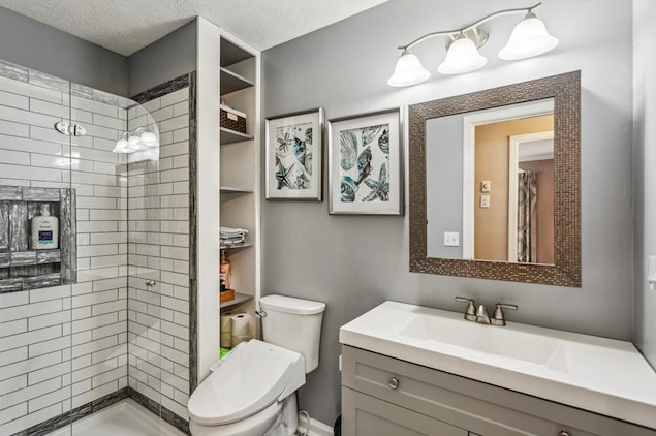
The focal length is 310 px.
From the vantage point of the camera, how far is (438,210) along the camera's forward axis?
1486 millimetres

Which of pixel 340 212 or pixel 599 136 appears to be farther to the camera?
pixel 340 212

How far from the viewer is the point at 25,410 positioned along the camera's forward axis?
167 centimetres

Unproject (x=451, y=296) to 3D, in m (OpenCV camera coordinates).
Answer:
(0.58, 0.36, 1.45)

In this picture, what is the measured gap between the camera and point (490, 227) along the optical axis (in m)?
1.36

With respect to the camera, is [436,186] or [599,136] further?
[436,186]

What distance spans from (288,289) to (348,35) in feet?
5.07

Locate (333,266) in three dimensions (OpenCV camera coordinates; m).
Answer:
(0.03, 0.28, 1.81)

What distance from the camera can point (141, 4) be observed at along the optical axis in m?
1.65

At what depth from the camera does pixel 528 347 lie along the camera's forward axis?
1180mm

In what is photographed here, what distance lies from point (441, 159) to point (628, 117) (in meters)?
0.65

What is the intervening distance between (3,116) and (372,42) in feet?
6.34

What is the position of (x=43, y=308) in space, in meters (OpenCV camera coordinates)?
(-1.60, 0.51, 1.76)

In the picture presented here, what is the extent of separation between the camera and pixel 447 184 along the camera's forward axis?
57.4 inches

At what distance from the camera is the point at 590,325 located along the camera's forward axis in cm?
118

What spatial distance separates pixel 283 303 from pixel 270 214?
590 millimetres

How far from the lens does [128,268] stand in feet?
6.81

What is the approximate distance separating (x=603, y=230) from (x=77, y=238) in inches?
103

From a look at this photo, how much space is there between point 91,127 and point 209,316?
1344 millimetres

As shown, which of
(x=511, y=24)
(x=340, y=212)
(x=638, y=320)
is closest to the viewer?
(x=638, y=320)

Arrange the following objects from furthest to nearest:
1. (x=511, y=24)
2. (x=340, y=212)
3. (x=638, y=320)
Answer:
(x=340, y=212) → (x=511, y=24) → (x=638, y=320)

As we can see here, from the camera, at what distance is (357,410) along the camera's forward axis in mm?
1244

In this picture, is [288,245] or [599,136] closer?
[599,136]
